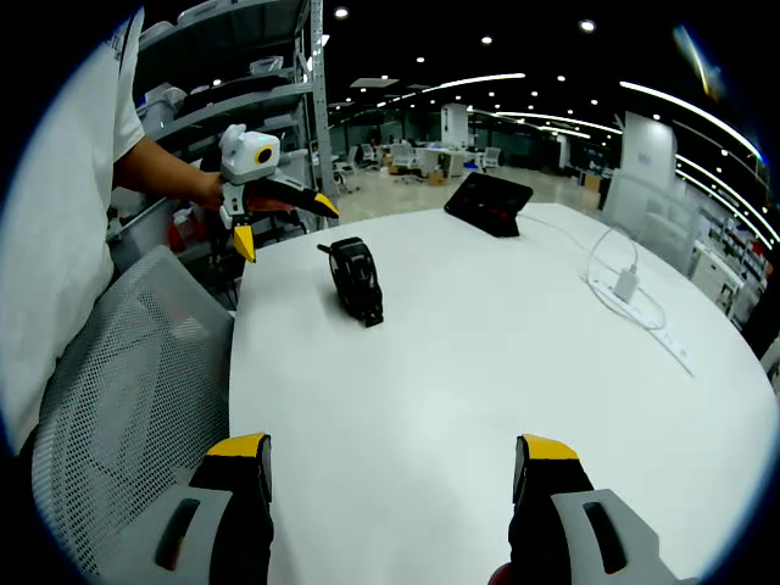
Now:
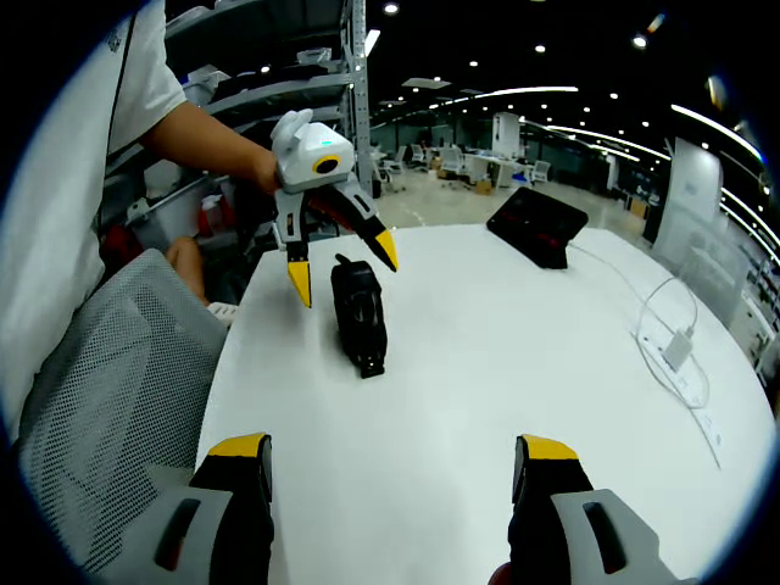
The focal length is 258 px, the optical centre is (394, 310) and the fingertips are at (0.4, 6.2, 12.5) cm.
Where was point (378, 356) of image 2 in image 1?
[377, 308]
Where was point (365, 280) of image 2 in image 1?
[358, 249]
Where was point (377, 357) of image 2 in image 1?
[376, 309]
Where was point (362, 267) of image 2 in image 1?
[353, 241]
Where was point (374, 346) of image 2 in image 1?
[373, 301]
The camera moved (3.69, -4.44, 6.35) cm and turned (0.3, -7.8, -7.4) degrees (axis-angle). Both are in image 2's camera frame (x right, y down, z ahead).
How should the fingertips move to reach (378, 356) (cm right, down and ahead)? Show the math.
Match in image 1: (377, 308)
Lens distortion: small
With the camera's turn undone = (377, 308) rotated by (-0.3, 7.8, 7.4) degrees = (412, 309)
Parallax in y = 309 − 356 = -47 px
Pixels from centre = 309 − 310 = -1 px
Depth = (focal length × move down − pixels from centre × move ahead) ÷ parallax = (258 × (-4.44) − (-1) × 6.35) ÷ (-47) = (-1145.52 − (-6.35)) ÷ (-47) = -1139.17 ÷ (-47) = 24.2 cm
Right of the camera = (x − centre x) × depth ÷ focal length = (378 − 394) × 24.2 ÷ 258 = -1.5 cm
Down from the camera = (y − centre y) × depth ÷ focal length = (356 − 310) × 24.2 ÷ 258 = 4.3 cm
From the fingertips = (right, down, depth) − fingertips = (-1.5, 4.3, 24.2) − (0.4, 6.2, 12.5) = (-1.9, -1.9, 11.7) cm
Is that point where the fingertips would close? no
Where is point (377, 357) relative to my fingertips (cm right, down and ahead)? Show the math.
Match in image 1: (376, 309)
Lens distortion: small
With the camera's turn undone = (376, 309) rotated by (-0.3, 7.8, 7.4) degrees = (411, 310)
Parallax in y = 310 − 357 = -47 px
Pixels from centre = 310 − 310 = 0 px
Depth = (focal length × move down − pixels from centre × move ahead) ÷ parallax = (258 × (-4.44) − 0 × 6.35) ÷ (-47) = (-1145.52 − 0) ÷ (-47) = -1145.52 ÷ (-47) = 24.4 cm
Right of the camera = (x − centre x) × depth ÷ focal length = (377 − 394) × 24.4 ÷ 258 = -1.6 cm
Down from the camera = (y − centre y) × depth ÷ focal length = (357 − 310) × 24.4 ÷ 258 = 4.4 cm
From the fingertips = (right, down, depth) − fingertips = (-1.6, 4.4, 24.4) − (0.4, 6.2, 12.5) = (-2.0, -1.8, 11.9) cm
Is that point where the fingertips would close? no
